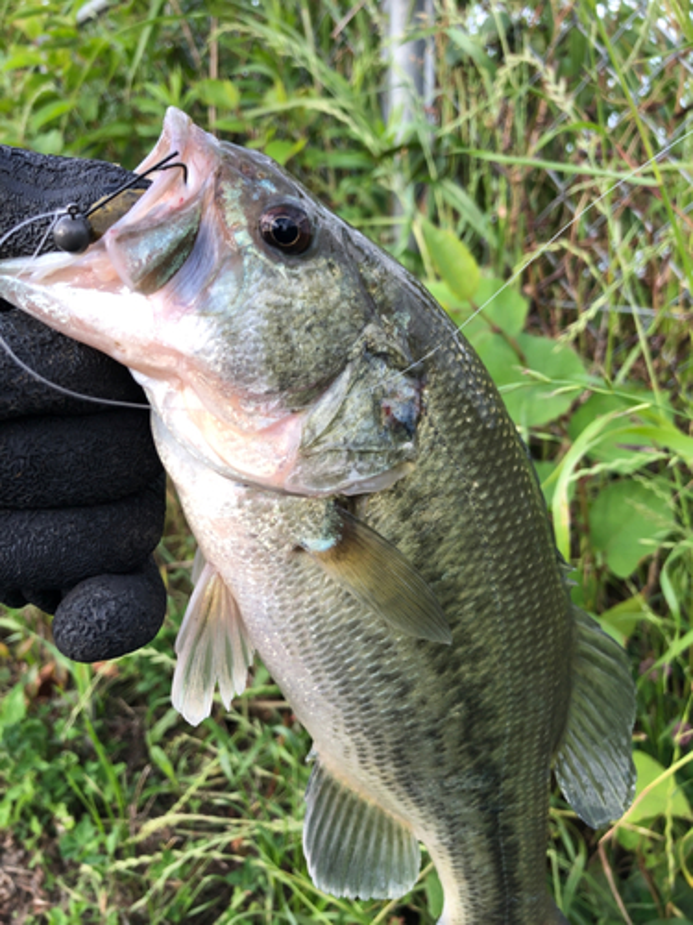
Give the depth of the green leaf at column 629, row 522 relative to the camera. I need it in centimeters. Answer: 49.2 cm
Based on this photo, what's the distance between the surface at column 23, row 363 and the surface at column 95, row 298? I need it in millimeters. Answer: 32 mm
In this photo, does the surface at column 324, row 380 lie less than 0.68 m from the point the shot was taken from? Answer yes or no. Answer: yes
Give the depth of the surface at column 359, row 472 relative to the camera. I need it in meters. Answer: 0.316 m
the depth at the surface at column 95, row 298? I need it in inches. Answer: 11.4 in
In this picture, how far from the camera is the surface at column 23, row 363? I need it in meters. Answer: 0.300 m
